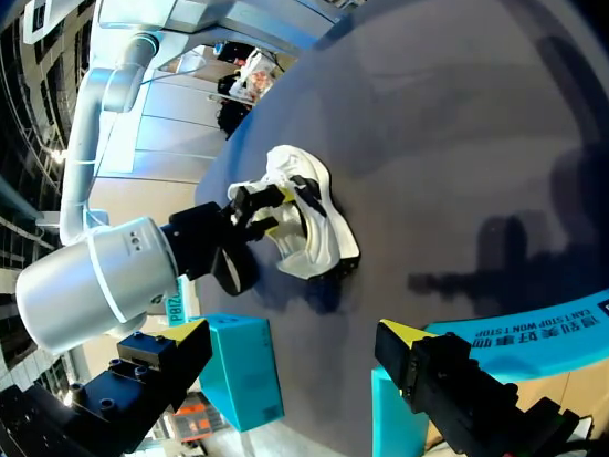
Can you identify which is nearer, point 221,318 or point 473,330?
point 473,330

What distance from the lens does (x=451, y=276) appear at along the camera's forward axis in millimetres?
248

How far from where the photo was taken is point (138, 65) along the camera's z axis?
399 mm

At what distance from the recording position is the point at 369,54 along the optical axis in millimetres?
339

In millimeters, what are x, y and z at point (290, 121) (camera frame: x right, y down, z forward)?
(-32, -258, 519)

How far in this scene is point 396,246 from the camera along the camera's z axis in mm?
315

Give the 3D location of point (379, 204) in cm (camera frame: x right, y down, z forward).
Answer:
(11.3, -3.7, 33.9)

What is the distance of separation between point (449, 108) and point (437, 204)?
13.7cm

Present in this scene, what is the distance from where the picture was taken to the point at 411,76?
0.283 m

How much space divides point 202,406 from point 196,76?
17.385 ft

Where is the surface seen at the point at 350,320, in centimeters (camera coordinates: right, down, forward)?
(8.0, 15.4, 36.8)

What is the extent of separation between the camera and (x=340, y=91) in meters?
0.397

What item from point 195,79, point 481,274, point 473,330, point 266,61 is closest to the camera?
point 473,330

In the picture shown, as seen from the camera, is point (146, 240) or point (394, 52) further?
point (394, 52)

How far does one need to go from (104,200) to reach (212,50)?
7.462 ft

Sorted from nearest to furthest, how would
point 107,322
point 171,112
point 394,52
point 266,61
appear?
point 107,322 → point 394,52 → point 266,61 → point 171,112

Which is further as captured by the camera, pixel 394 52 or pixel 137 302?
pixel 394 52

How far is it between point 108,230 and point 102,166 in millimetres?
2057

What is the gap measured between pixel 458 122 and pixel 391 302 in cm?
27.1

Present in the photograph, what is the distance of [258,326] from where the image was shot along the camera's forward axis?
538 mm

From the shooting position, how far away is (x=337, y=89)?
404mm

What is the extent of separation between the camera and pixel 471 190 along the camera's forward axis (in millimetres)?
232

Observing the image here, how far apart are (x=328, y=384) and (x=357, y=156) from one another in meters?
0.433
